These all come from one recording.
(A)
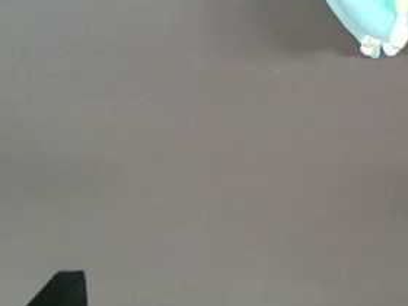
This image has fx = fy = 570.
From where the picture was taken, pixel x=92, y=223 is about 646 mm away.
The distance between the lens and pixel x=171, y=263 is 644 mm.
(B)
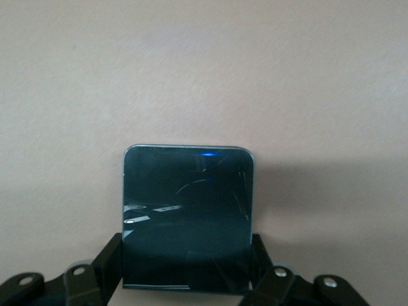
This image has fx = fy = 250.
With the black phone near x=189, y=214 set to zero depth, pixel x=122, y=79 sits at 22 mm.
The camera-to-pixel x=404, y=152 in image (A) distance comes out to 561 mm.
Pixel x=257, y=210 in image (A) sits 608 mm from the camera.
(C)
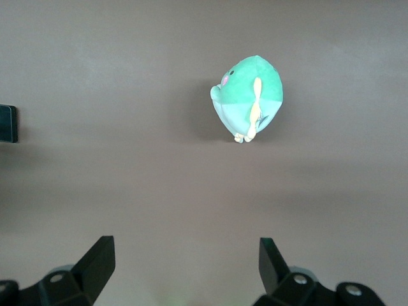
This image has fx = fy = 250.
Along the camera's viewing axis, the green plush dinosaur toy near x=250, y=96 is 382 mm out.
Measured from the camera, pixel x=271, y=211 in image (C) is 593 mm away.
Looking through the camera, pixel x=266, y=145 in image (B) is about 151 mm away.
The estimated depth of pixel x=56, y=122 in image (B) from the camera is 162 mm.
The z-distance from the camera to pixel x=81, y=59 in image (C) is 541 mm.
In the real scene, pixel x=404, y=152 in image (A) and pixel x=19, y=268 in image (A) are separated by 438 mm, point to point.
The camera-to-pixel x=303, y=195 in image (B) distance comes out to 150 mm.
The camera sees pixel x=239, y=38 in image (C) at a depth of 525 mm.
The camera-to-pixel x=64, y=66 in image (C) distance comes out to 544 mm.
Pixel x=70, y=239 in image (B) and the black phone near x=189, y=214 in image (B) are 88 mm apart.
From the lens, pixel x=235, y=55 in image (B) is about 152 mm away.
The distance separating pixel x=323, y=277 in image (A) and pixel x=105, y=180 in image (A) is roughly 255 mm.
